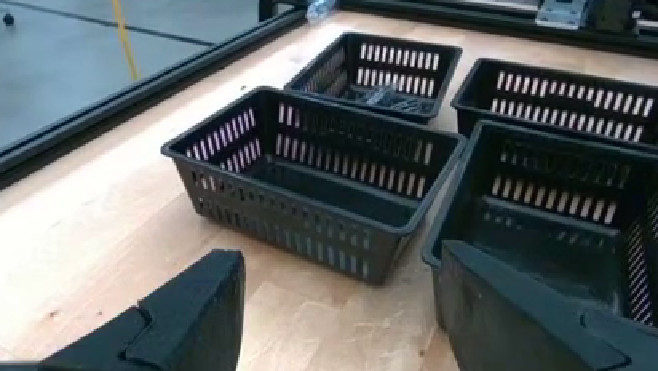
1. So how far is the spot at pixel (7, 43) from the trays at (320, 171), in cm?
330 cm
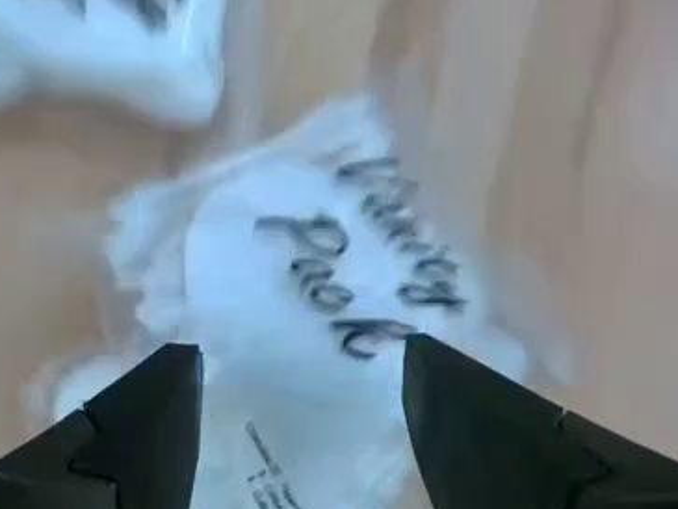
2. So how far is the white packet at (333, 311) from the spot at pixel (491, 145), in cm?
9 cm
